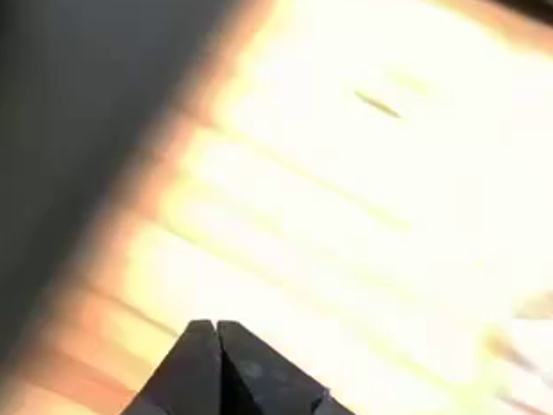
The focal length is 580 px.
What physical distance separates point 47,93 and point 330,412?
0.742 ft

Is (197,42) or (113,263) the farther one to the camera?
(197,42)

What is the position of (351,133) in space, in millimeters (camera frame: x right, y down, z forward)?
(32, -33, 278)

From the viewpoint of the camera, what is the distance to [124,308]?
22.7cm

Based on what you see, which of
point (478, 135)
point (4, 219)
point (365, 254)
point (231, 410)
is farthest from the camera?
point (478, 135)

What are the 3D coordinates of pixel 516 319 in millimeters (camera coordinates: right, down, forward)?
(97, 47, 260)

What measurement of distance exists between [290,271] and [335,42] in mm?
118

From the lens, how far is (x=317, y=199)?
26.2 centimetres

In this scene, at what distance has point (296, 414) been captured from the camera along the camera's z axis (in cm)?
7.0

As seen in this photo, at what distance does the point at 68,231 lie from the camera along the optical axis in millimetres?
231

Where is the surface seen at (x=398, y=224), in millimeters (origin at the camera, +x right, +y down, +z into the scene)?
(51, 8, 265)

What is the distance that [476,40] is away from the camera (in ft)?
1.018

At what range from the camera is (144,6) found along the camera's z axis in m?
0.280

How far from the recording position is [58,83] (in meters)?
0.256

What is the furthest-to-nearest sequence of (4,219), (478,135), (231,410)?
(478,135), (4,219), (231,410)

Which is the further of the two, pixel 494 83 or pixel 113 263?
pixel 494 83

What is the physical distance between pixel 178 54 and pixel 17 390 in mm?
166

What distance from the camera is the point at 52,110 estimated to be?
0.251 meters

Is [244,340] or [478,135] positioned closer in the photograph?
[244,340]

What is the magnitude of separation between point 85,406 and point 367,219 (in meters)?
0.142

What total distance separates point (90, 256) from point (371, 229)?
0.120m

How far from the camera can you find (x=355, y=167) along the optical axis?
272 mm

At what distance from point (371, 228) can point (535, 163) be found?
8.5 cm
